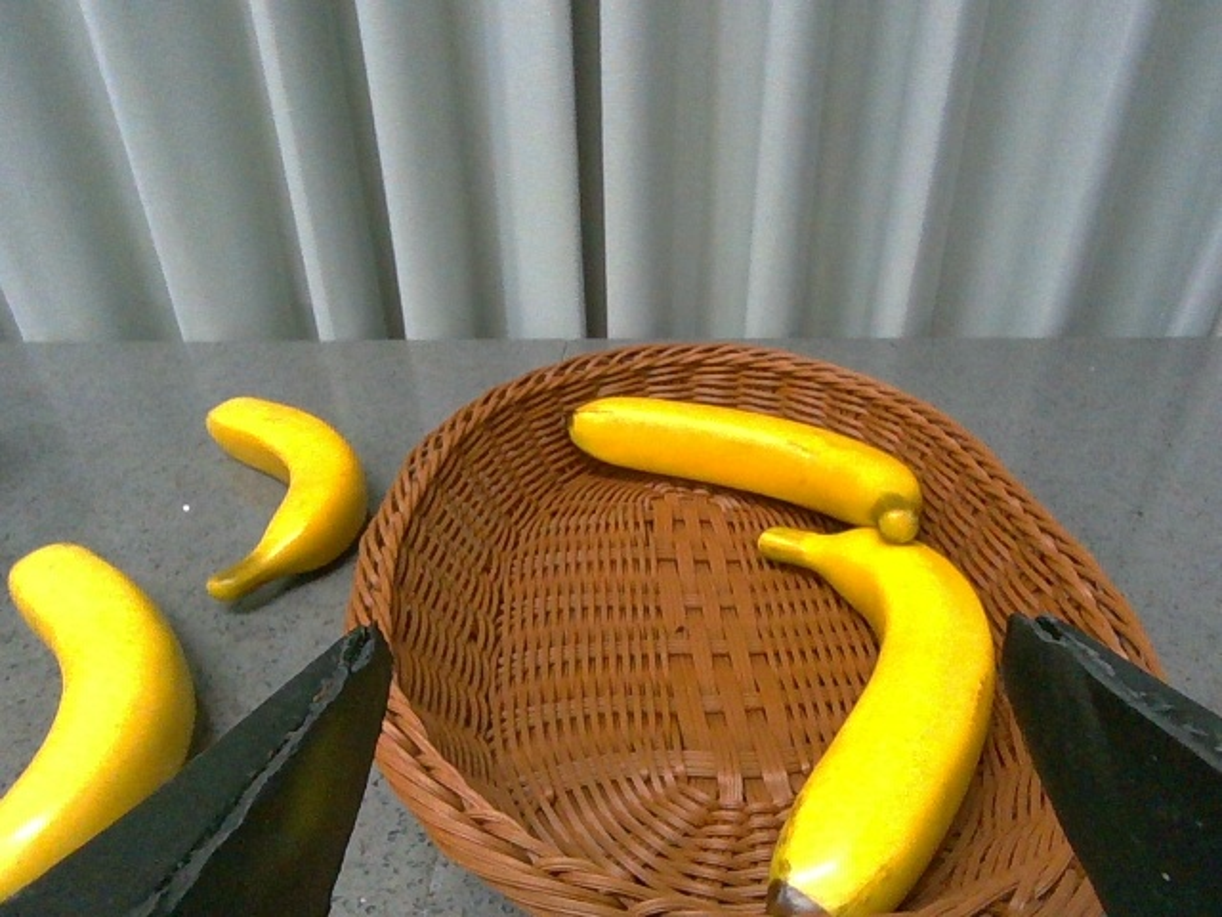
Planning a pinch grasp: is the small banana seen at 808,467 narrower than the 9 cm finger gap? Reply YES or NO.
YES
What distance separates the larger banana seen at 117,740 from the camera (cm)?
23.2 cm
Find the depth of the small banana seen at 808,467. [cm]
35.5 cm
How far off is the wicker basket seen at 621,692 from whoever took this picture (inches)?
11.2 in
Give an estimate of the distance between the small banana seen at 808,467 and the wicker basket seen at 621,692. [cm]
14.1 cm
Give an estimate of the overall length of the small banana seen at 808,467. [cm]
17.6 cm
